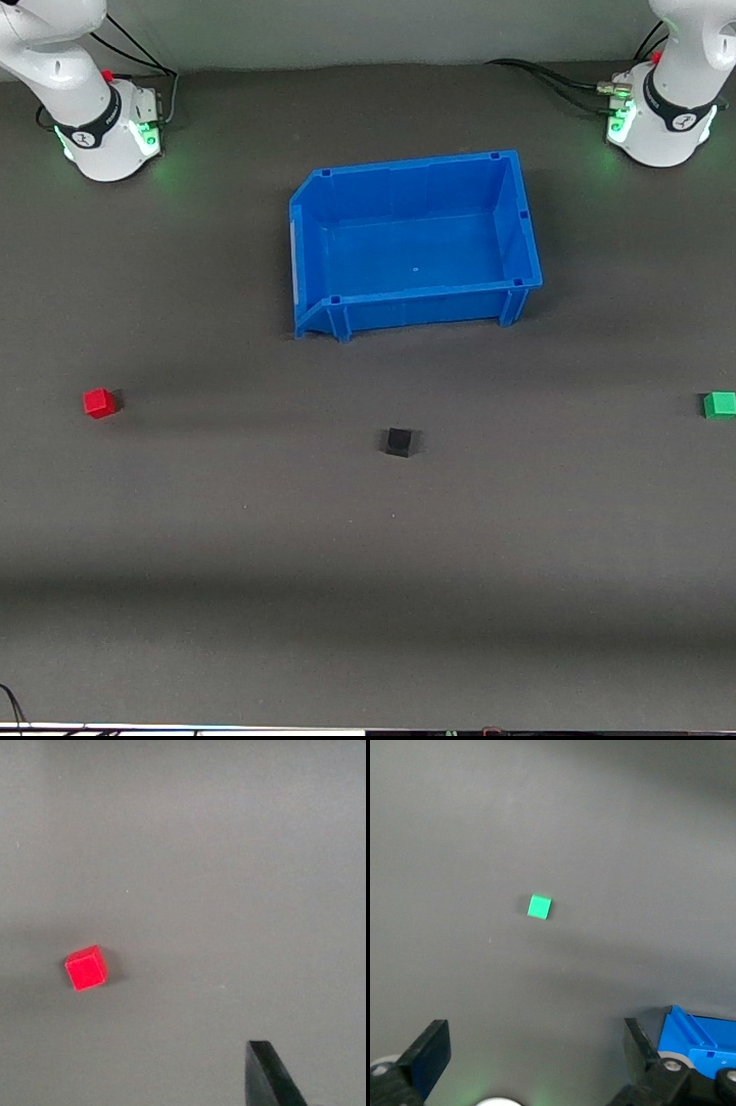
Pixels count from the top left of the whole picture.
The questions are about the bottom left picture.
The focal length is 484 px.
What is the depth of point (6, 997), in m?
0.59
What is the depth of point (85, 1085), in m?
0.60
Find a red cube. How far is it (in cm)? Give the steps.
Pixel: (86, 968)
Opposite edges: (79, 949), (93, 986)
Apparent size = √((93 - 79)² + (986 - 949)²) = 40 px
Real size ≈ 4.6 cm
Distance = focal length × real size / apparent size = 484 × 4.6 / 40 = 55.7 cm
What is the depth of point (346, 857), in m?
0.56
